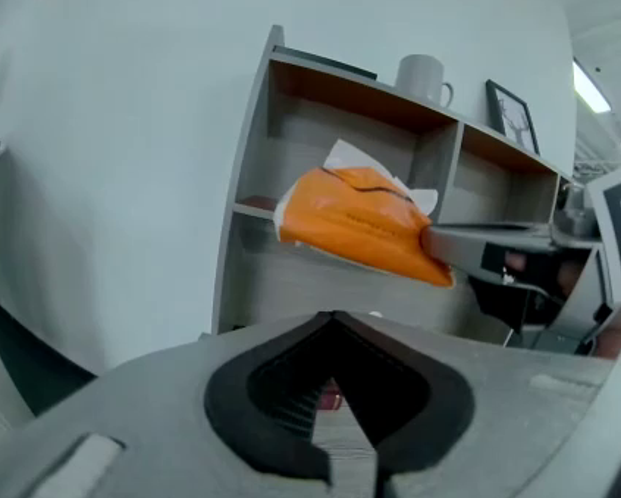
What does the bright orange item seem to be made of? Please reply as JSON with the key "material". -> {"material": "flexible plastic"}
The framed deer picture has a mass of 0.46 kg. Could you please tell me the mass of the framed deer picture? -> The framed deer picture has a mass of 0.46 kg.
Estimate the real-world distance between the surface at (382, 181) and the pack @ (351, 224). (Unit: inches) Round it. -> About 2 inches.
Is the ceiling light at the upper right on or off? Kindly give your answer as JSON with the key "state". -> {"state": "on"}
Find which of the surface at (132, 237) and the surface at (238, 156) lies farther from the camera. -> The surface at (132, 237), I'd say.
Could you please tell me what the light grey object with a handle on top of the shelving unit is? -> A mug
